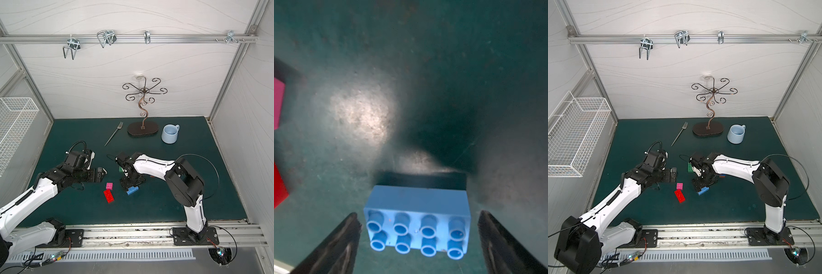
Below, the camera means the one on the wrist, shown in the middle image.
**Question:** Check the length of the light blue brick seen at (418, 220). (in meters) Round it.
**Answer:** about 0.06 m

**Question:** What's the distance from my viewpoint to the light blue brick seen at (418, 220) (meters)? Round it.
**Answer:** about 0.09 m

